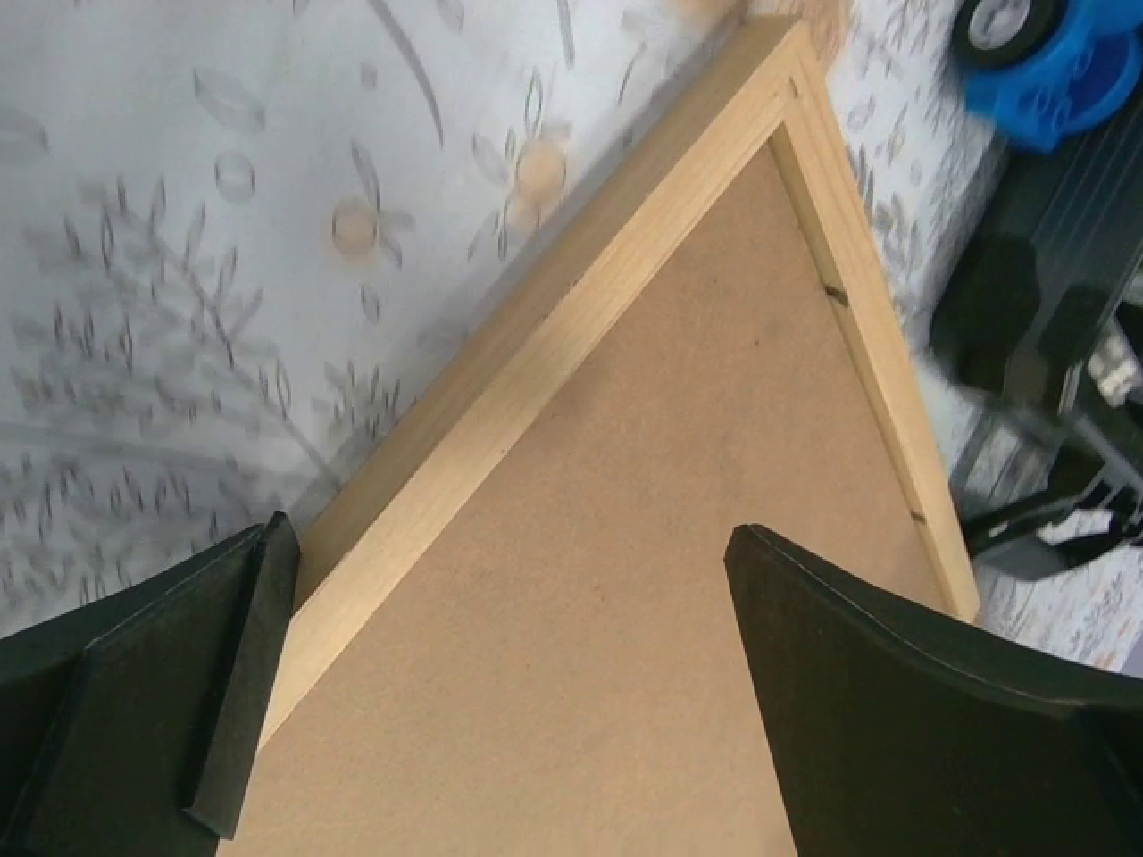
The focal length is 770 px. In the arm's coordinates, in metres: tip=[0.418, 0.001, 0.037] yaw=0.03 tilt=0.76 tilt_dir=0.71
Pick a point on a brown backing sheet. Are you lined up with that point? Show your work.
Brown backing sheet: pixel (524, 722)
Where the gripper would land if lowered straight down: (464, 500)
Gap right in the picture ≈ 0.019 m
Gap up in the picture ≈ -0.077 m
Picture right, in the arm's axes = (cos(yaw), sin(yaw)) = (cos(0.03), sin(0.03)) = (1.000, 0.030)
Picture up, in the arm's axes = (-sin(yaw), cos(yaw)) = (-0.030, 1.000)
Move = gap right × picture right + gap up × picture up = 0.019 × (1.000, 0.030) + (-0.077) × (-0.030, 1.000) = (0.021, -0.076) m
Target = tip + move = (0.418, 0.001) + (0.021, -0.076) = (0.439, -0.075) m
Length of the move = √(0.021² + (-0.076)²) = 0.079 m
Lined up (within 0.02 m)? 0.079 ≥ 0.02, so no
